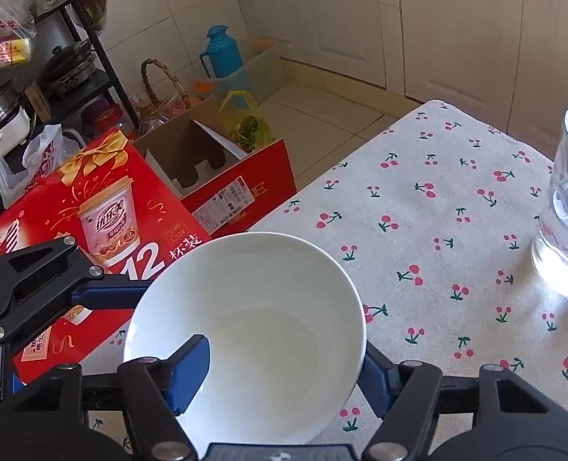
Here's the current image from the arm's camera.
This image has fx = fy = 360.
estimated 3D distance, the spot at (12, 347) to the spot at (213, 273) - 10.4 centimeters
the spot at (207, 112) z distance from camera - 86.5 centimeters
depth to the spot at (213, 273) - 16.7 centimeters
the spot at (67, 200) depth - 39.4 centimeters
